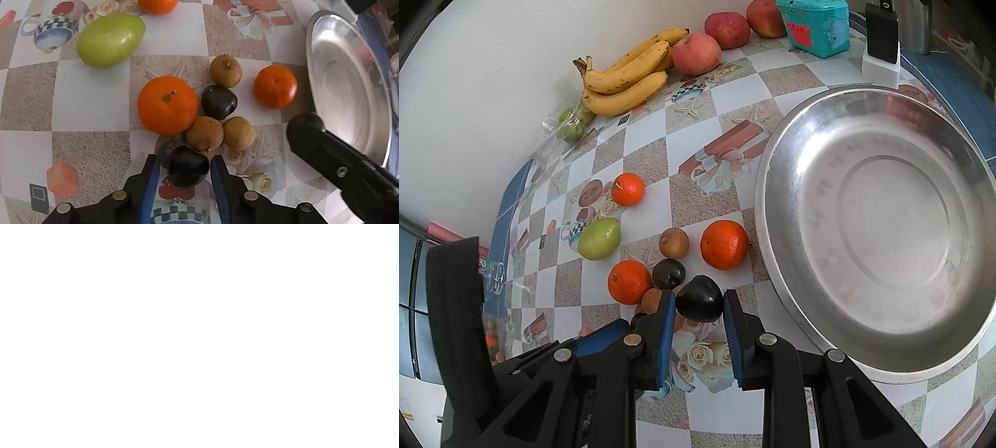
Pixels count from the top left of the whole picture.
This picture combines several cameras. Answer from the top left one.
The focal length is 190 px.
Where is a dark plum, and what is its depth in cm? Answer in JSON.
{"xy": [188, 167], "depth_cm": 11.8}
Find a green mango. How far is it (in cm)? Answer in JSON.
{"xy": [111, 39], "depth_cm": 11.5}
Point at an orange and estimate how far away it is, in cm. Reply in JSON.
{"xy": [167, 104], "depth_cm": 11.3}
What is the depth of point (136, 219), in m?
0.07
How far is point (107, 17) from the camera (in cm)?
11.8
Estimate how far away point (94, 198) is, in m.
0.12
